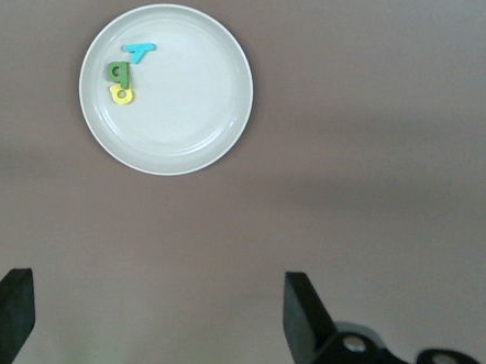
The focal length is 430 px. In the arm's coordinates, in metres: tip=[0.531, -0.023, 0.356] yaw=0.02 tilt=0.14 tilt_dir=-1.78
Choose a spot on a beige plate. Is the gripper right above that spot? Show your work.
Beige plate: at (188, 101)
Going straight down, the gripper lands at: (187, 102)
Gap right in the picture: about 0.001 m
Gap up in the picture: about 0.001 m
Picture right, in the arm's axes = (cos(yaw), sin(yaw)) = (cos(0.02), sin(0.02)) = (1.000, 0.020)
Picture up, in the arm's axes = (-sin(yaw), cos(yaw)) = (-0.020, 1.000)
Move = gap right * picture right + gap up * picture up = 0.001 * (1.000, 0.020) + 0.001 * (-0.020, 1.000) = (0.001, 0.001) m
Target = tip + move = (0.531, -0.023) + (0.001, 0.001) = (0.532, -0.022) m
Distance to move = sqrt(0.001^2 + 0.001^2) = 0.001 m
Lined up (within 0.02 m)? 0.001 < 0.02, so yes
